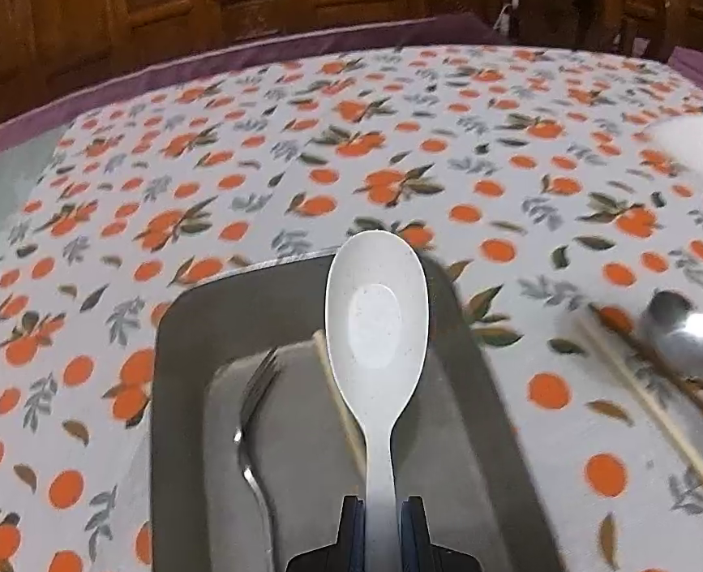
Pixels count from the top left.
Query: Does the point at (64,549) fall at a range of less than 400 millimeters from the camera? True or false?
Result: true
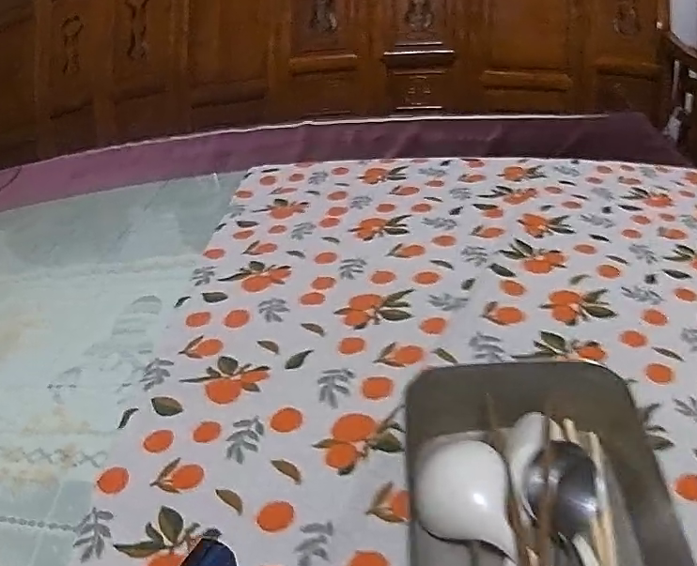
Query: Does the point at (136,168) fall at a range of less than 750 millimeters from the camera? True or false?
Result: false
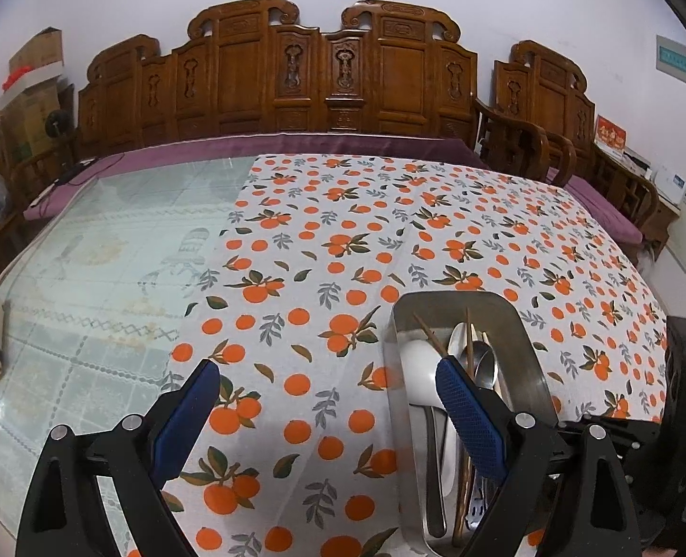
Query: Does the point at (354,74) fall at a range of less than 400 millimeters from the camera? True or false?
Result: false
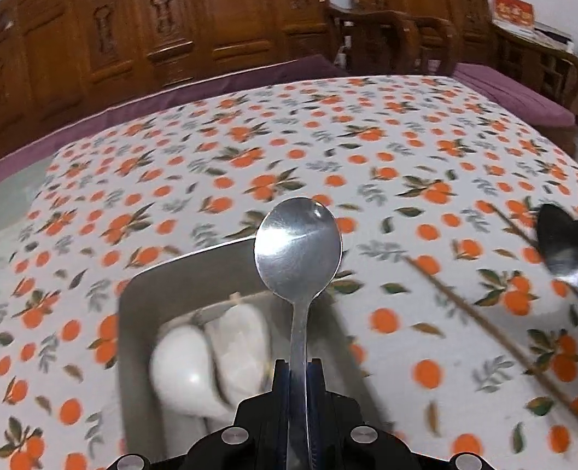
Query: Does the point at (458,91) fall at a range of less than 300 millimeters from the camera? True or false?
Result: false
